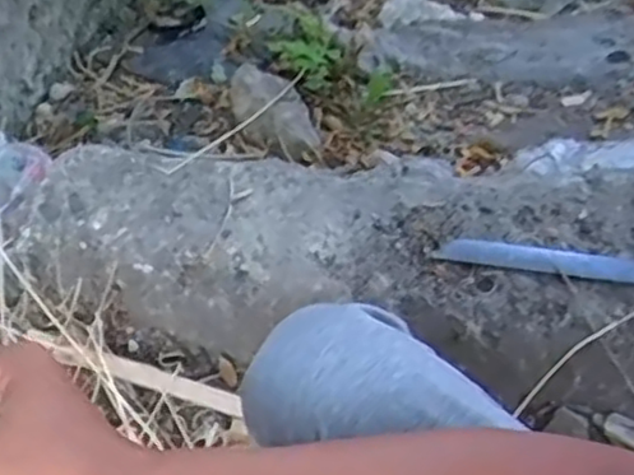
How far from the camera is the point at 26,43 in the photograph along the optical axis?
4.140 ft

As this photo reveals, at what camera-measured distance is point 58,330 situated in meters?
0.894

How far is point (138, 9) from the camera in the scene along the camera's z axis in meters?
1.582

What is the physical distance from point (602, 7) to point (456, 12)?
259mm

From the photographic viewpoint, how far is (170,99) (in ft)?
4.382

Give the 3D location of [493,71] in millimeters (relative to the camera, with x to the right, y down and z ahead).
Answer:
(276, -260, 1313)

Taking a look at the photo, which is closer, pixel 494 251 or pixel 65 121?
pixel 494 251

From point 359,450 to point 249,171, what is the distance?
0.591 meters

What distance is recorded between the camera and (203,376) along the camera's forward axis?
3.011 feet

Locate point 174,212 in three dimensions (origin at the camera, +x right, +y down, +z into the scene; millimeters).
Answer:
(-161, -29, 934)

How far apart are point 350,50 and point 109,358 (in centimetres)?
63.9

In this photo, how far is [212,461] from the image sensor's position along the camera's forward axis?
0.399 metres

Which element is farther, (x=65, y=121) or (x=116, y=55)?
(x=116, y=55)

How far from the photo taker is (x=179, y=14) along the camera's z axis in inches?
59.46

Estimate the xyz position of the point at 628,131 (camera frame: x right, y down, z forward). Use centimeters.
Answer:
(45.0, -15.3, 121.6)

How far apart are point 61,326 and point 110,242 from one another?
10.6 cm

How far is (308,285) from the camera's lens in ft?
2.927

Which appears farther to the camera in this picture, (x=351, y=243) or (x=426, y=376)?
(x=351, y=243)

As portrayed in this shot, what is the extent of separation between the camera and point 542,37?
1.374m

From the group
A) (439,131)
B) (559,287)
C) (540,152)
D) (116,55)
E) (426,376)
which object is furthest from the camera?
(116,55)

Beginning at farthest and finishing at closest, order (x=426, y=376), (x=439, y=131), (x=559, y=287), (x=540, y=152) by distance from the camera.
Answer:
(x=439, y=131) → (x=540, y=152) → (x=559, y=287) → (x=426, y=376)

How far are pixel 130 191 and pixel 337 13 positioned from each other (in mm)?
744

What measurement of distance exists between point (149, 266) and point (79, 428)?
1.715 feet
